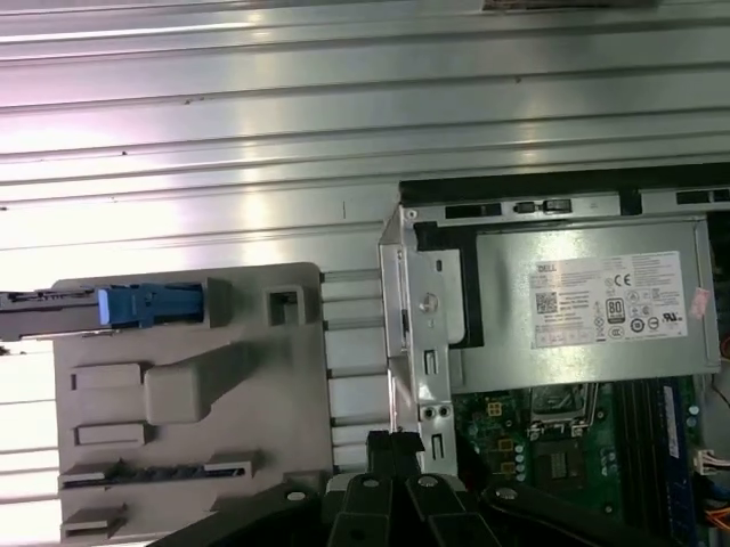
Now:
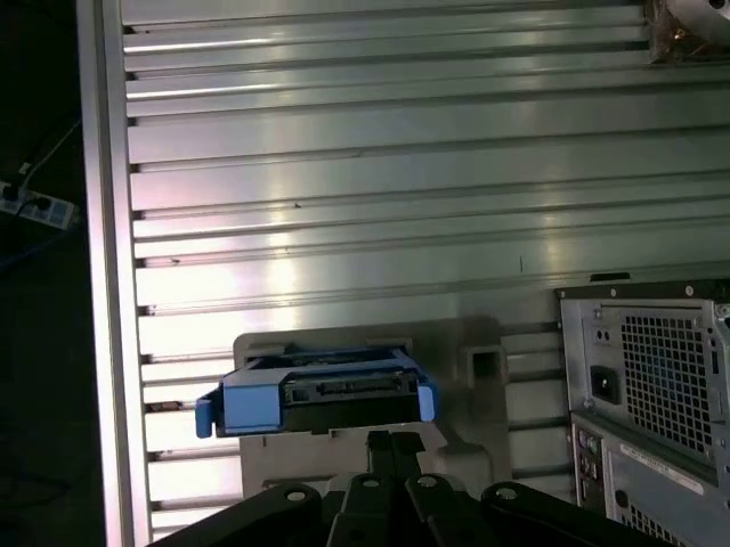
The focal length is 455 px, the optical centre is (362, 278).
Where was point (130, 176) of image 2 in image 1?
out of view
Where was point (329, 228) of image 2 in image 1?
[156, 175]
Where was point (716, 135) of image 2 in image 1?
[551, 85]
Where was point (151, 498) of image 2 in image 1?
out of view
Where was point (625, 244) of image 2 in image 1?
hidden
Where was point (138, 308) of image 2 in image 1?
out of view
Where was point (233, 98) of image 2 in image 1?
[65, 46]
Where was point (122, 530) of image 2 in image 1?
out of view
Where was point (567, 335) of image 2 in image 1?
[386, 281]
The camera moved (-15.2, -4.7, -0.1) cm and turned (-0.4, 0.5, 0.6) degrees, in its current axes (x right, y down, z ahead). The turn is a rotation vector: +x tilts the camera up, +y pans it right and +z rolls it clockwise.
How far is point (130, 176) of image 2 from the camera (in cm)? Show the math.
Same point in image 1: out of view, so can't triangulate
Depth ~ 37.7 cm
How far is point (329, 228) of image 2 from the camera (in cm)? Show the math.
Same point in image 1: (156, 175)
Lens distortion: small
Corrected for the turn = (156, 175) rotated by (0.4, -0.5, -0.6) degrees = (150, 173)
Shift in x = 150 - 329 = -179 px
Pixels from centre = 150 - 362 = -212 px
Depth = (focal length * move right - pixels from centre * move ahead) / shift = (455 * (-15.2) - (-212) * (-0.1)) / (-179) = (-6916 - 21.2) / (-179) = -6937.2 / (-179) = 38.8 cm
